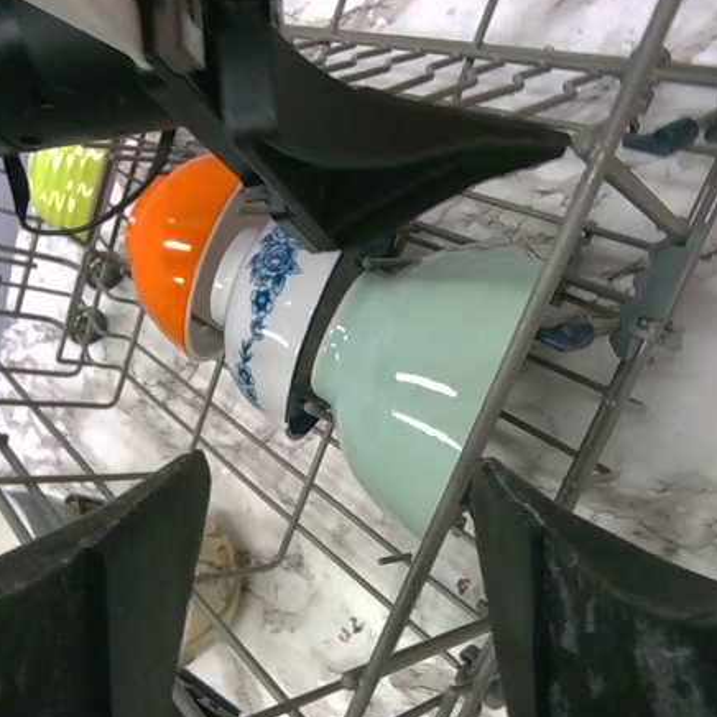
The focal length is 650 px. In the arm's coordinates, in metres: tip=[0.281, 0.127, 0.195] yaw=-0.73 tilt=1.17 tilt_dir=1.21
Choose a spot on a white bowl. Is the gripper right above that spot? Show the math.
White bowl: at (278, 283)
Where the gripper would land: (617, 479)
Gap right in the image ≈ -0.079 m
Gap up in the image ≈ 0.077 m
Image right, in the arm's axes = (cos(yaw), sin(yaw)) = (cos(-0.73), sin(-0.73)) = (0.745, -0.667)
Image up, in the arm's axes = (-sin(yaw), cos(yaw)) = (0.667, 0.745)
Move = gap right × image right + gap up × image up = -0.079 × (0.745, -0.667) + 0.077 × (0.667, 0.745) = (-0.007, 0.110) m
Goal = tip + move = (0.281, 0.127) + (-0.007, 0.110) = (0.274, 0.237) m
Distance to move = √((-0.007)² + 0.110²) = 0.110 m
Lined up (within 0.02 m)? 0.110 ≥ 0.02, so no
